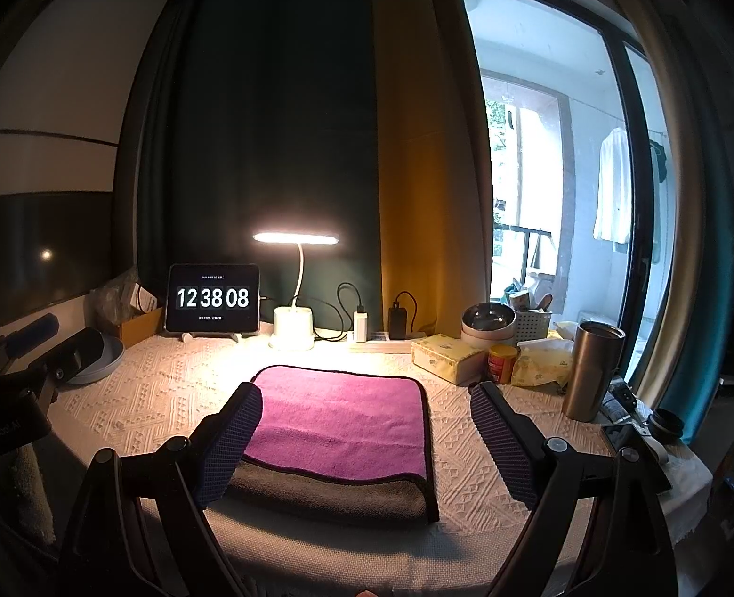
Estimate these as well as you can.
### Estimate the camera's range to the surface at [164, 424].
approx. 12.5 inches

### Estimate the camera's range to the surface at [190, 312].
approx. 24.5 inches

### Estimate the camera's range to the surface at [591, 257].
approx. 75.2 inches

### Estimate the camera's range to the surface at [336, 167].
approx. 24.4 inches

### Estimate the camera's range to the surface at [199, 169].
approx. 24.8 inches

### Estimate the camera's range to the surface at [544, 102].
approx. 68.0 inches

